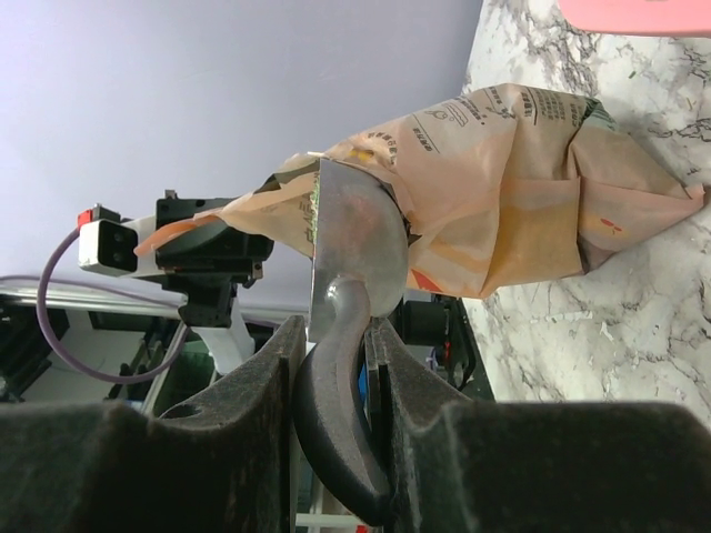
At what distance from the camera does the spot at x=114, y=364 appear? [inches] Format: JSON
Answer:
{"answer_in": 111.9}
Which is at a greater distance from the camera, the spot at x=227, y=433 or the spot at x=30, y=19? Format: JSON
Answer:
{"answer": "spot at x=30, y=19"}
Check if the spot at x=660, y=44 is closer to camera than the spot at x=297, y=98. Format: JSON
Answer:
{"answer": true}
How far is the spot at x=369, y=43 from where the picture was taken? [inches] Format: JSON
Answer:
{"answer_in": 25.5}
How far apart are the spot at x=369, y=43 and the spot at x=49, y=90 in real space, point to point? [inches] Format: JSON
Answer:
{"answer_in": 19.9}
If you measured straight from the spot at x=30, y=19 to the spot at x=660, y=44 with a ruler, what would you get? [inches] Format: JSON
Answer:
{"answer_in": 30.5}
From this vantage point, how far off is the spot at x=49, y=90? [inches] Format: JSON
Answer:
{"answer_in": 26.7}
